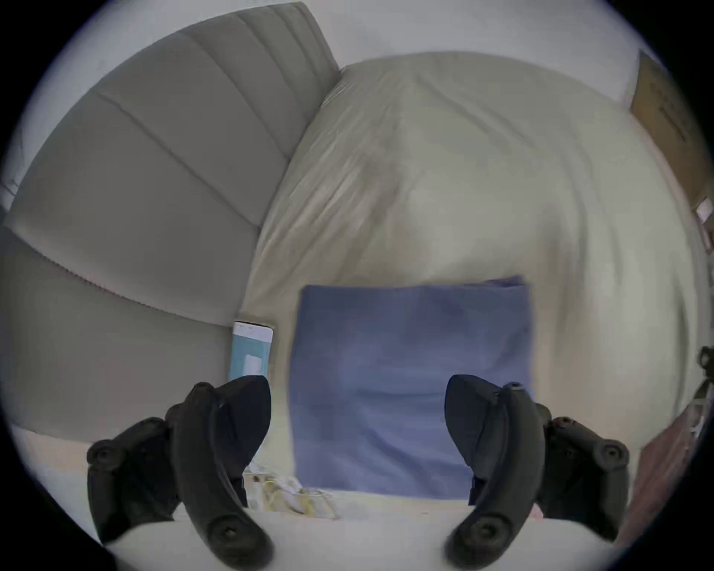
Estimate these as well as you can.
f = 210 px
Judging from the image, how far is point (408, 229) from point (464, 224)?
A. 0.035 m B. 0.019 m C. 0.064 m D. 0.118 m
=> C
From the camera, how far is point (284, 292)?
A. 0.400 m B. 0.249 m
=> B
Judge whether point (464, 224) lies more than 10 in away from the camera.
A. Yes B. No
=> B
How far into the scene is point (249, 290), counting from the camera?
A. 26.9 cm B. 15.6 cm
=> A
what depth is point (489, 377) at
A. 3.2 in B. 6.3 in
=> B
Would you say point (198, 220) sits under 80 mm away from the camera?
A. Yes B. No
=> B
